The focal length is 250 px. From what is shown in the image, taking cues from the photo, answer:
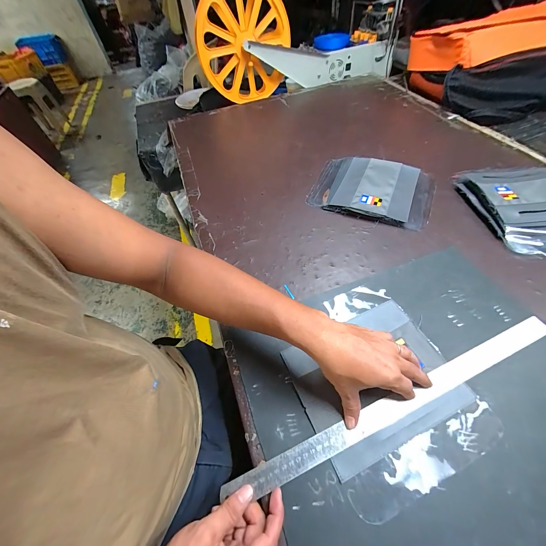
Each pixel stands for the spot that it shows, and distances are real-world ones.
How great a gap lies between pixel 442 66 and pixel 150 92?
6.024 feet

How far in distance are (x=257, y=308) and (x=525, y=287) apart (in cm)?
48.7

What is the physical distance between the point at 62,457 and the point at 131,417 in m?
0.059

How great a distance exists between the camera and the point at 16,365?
185mm

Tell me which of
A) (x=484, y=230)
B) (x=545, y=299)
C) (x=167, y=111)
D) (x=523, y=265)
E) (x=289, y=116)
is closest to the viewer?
(x=545, y=299)

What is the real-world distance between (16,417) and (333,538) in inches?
12.85

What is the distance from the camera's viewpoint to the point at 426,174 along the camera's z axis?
2.169 feet

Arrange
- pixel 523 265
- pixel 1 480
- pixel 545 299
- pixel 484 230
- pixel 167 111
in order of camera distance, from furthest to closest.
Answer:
1. pixel 167 111
2. pixel 484 230
3. pixel 523 265
4. pixel 545 299
5. pixel 1 480

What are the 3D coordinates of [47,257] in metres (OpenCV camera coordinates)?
(-0.208, -0.015, 0.227)

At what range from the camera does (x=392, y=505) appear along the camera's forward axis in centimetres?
28.0

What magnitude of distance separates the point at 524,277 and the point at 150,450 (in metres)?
0.648

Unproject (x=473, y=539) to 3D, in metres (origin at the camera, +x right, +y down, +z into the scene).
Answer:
(0.214, 0.284, 0.262)

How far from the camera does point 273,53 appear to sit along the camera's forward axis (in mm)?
992

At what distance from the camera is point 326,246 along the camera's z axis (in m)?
0.527

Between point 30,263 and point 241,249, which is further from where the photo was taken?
point 241,249

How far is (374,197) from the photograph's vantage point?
23.21 inches

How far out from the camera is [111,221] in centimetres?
27.7

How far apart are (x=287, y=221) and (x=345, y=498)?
1.620 feet

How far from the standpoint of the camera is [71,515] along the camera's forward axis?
207mm

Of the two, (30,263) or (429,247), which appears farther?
(429,247)

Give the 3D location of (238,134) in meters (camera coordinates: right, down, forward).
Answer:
(-0.149, -0.593, 1.056)

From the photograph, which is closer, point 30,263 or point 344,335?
point 30,263

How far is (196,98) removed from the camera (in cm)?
137.7
